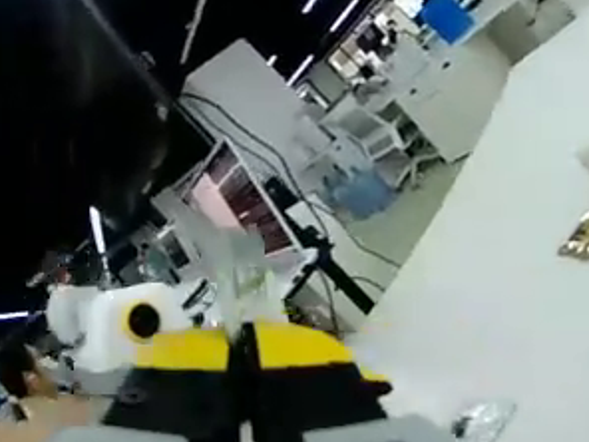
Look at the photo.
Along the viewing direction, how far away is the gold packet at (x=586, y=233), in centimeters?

37.3 cm

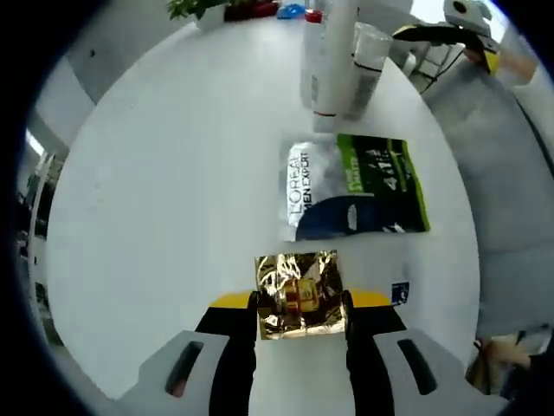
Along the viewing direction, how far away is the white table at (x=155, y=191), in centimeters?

17.2 cm

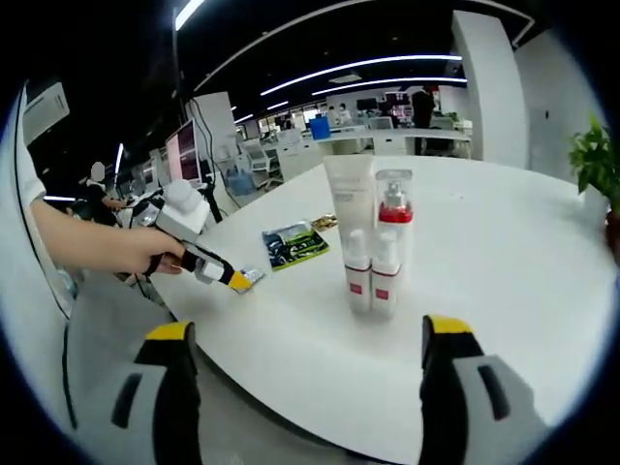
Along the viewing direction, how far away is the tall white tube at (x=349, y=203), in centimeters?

22.2 cm

